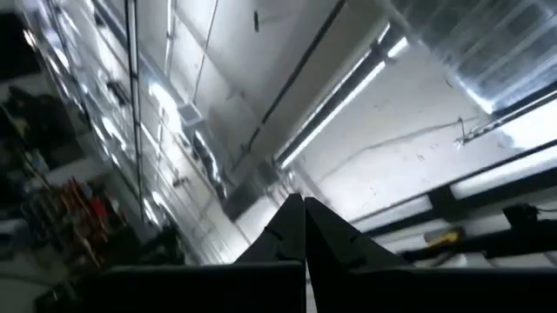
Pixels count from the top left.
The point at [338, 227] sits 7.7 cm from the camera.
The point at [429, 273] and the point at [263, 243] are 4.0 cm apart.
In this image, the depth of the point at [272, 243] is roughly 6.8 cm.
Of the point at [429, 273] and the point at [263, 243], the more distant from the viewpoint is the point at [263, 243].
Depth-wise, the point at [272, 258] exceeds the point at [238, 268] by 2.5 cm.
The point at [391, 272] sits 4.3 cm from the camera.
